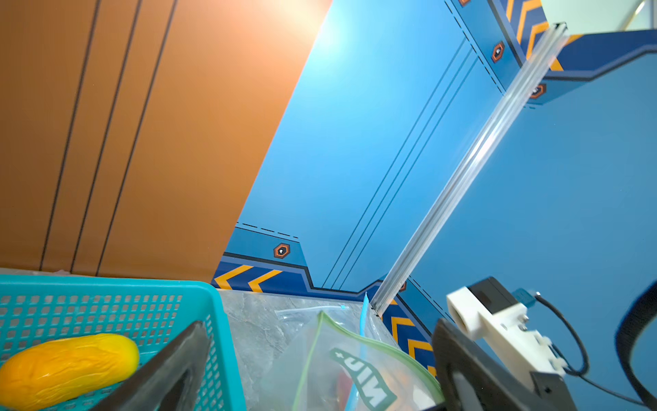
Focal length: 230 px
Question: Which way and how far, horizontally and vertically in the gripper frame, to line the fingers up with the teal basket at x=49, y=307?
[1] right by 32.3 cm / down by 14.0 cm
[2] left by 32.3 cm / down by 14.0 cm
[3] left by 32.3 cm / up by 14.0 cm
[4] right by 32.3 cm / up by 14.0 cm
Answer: 2

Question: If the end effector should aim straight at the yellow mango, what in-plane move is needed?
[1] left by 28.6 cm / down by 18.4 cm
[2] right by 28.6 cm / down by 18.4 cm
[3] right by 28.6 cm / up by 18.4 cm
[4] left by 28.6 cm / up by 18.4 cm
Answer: 1

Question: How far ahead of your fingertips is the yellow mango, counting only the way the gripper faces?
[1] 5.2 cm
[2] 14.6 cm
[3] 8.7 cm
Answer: 3

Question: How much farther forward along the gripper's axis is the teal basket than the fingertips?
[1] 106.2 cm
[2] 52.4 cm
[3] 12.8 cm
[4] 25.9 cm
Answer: 3

